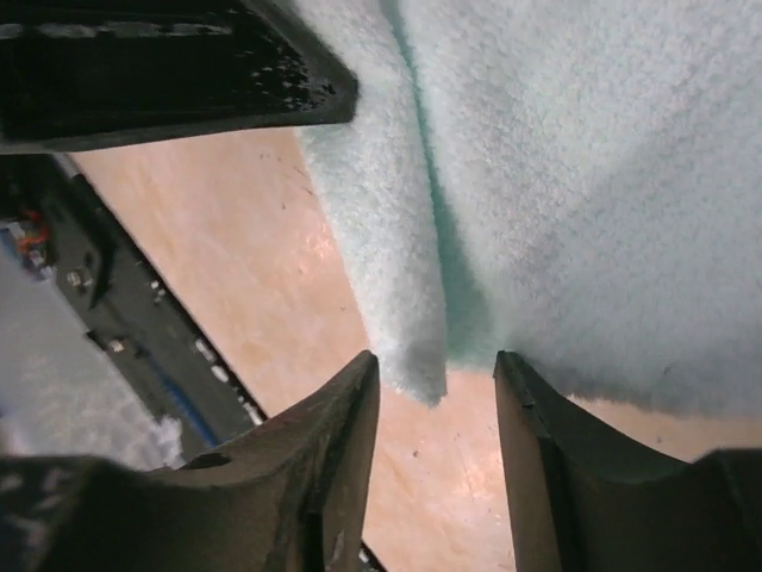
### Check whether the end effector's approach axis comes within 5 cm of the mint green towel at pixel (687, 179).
no

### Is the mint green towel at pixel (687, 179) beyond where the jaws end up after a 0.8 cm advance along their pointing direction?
yes

